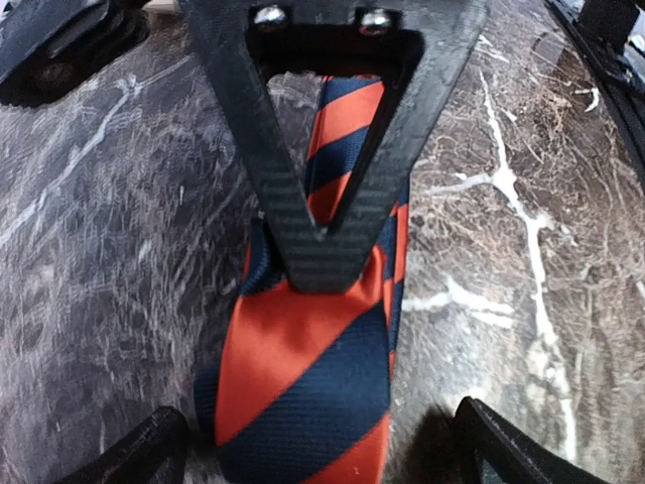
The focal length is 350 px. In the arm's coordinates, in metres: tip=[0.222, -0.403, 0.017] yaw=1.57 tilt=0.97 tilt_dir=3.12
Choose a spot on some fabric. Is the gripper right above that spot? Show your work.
Fabric: pixel (292, 407)
Going straight down, the gripper lands at: (322, 426)
Gap right in the image ≈ -0.006 m
Gap up in the image ≈ 0.004 m
Image right, in the arm's axes = (cos(yaw), sin(yaw)) = (cos(1.57), sin(1.57)) = (0.001, 1.000)
Image up, in the arm's axes = (-sin(yaw), cos(yaw)) = (-1.000, 0.001)
Move = gap right × image right + gap up × image up = -0.006 × (0.001, 1.000) + 0.004 × (-1.000, 0.001) = (-0.004, -0.006) m
Goal = tip + move = (0.222, -0.403) + (-0.004, -0.006) = (0.218, -0.409) m
Length of the move = √((-0.004)² + (-0.006)²) = 0.007 m
Lined up (within 0.02 m)? 0.007 < 0.02, so yes
